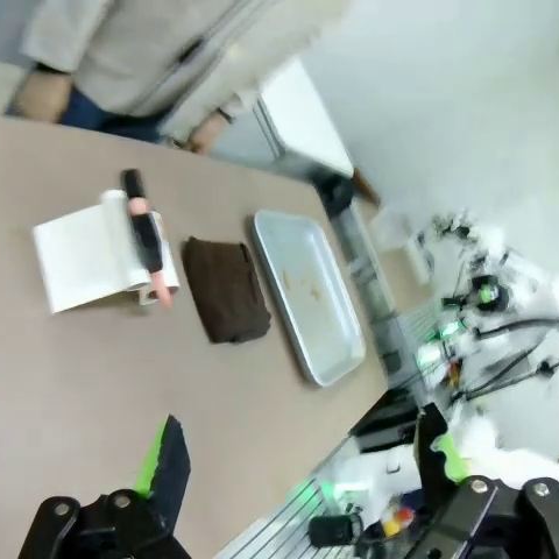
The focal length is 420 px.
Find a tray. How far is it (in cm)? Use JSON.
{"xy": [304, 276], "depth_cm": 92.5}
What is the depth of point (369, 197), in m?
3.968
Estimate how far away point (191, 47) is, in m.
0.588
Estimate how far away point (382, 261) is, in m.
2.152
